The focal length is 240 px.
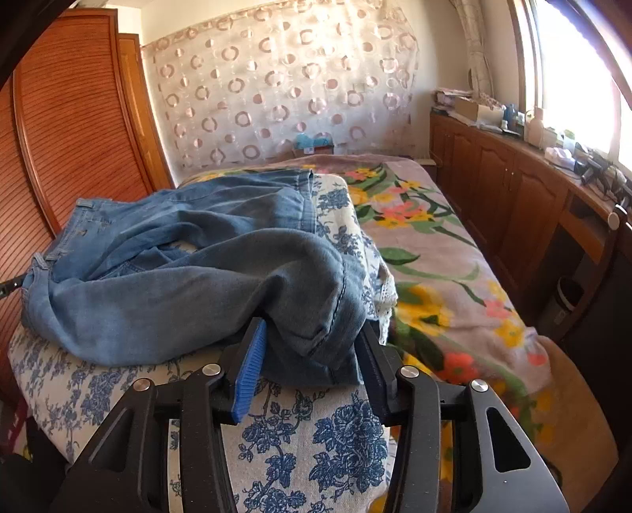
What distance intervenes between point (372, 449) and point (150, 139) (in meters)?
2.55

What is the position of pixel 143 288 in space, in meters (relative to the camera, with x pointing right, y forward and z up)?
(-0.154, 0.187, -0.025)

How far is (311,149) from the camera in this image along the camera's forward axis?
177.8cm

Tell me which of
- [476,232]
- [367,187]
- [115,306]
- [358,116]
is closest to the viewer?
[115,306]

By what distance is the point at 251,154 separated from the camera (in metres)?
1.98

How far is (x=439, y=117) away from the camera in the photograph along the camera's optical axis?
147.9 cm

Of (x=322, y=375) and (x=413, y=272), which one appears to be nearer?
(x=322, y=375)

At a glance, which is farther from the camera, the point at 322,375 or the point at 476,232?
the point at 476,232

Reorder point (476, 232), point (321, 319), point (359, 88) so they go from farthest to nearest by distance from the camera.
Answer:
point (359, 88) → point (476, 232) → point (321, 319)

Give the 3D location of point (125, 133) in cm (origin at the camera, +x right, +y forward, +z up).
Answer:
(-103.3, 93.0, 71.9)

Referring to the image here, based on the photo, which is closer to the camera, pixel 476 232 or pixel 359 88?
pixel 476 232

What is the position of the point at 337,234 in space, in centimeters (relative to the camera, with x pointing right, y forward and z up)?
(3.3, 27.9, 3.1)

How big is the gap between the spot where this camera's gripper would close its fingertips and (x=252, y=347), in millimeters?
45

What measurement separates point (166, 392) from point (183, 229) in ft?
0.88

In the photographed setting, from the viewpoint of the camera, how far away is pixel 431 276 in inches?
21.75

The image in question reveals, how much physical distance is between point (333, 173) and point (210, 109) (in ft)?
4.64

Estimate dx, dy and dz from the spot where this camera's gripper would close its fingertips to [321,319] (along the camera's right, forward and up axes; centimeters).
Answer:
(0.5, -1.6, 0.9)

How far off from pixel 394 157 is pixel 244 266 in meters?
1.38

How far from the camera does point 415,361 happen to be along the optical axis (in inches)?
15.43

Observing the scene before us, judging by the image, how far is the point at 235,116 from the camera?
5.728ft

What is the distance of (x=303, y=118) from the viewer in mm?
1775

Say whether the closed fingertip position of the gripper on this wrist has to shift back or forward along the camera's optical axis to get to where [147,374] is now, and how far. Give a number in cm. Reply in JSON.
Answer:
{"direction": "forward", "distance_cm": 3.2}

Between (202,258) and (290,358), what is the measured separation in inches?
4.86

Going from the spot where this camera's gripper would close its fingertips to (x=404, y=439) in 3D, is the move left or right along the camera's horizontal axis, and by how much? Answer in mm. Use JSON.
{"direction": "right", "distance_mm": 24}

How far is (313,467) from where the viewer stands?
10.6 centimetres

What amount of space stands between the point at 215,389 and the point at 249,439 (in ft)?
0.29

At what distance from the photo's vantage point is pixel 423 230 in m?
0.71
